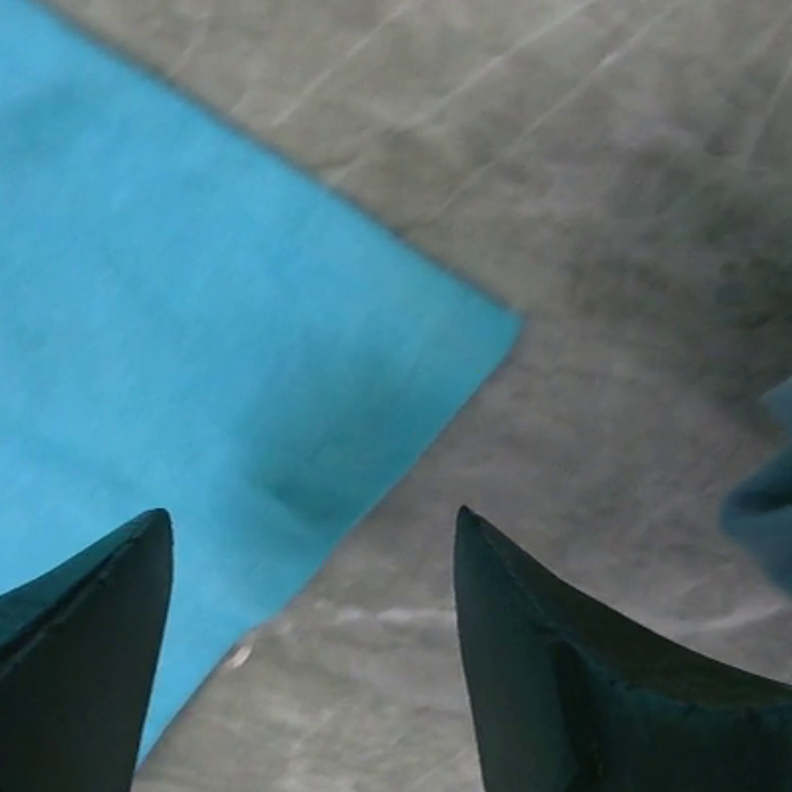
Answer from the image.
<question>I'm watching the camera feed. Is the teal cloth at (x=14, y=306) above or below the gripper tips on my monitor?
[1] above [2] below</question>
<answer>[1] above</answer>
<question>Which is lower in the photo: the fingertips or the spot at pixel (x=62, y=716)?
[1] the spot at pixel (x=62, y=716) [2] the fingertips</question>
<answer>[1] the spot at pixel (x=62, y=716)</answer>
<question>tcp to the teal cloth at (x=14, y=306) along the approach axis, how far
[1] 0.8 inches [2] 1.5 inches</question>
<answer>[2] 1.5 inches</answer>
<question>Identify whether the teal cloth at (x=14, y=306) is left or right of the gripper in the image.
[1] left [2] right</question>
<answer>[1] left</answer>
